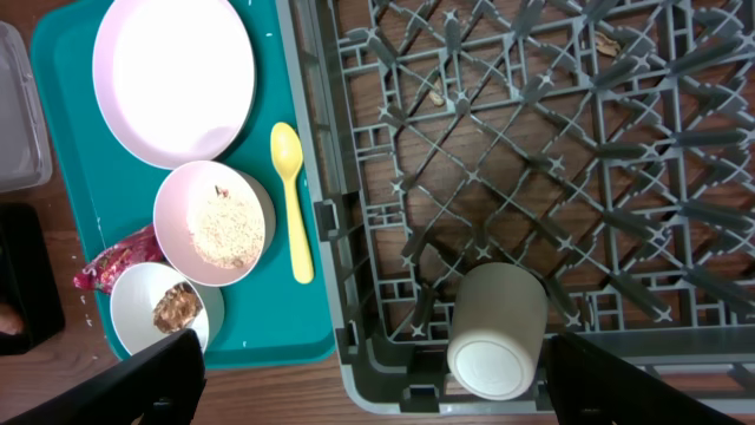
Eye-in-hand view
Imagine the robot picked up the white cup at [501, 300] and placed it at the teal tray at [276, 332]. Would it have moved the object closer to the camera or farther from the camera?

farther

Relative position in the image: is the white cup at [501, 300] right or left of the teal tray at [276, 332]?

right

What horizontal direction, left or right, takes the teal tray at [276, 332] to the grey rack at [578, 141] in this picture?

right

Would the white cup at [501, 300] be narrow enough to fit between fingers spread 41 mm apart?

No

Ignoring horizontal offset, is the grey rack at [578, 141] down or up from the white cup at [501, 300] in the frame?

up

Which direction in the image, down or up, should the grey rack at [578, 141] be moved toward the teal tray at [276, 332]?

down

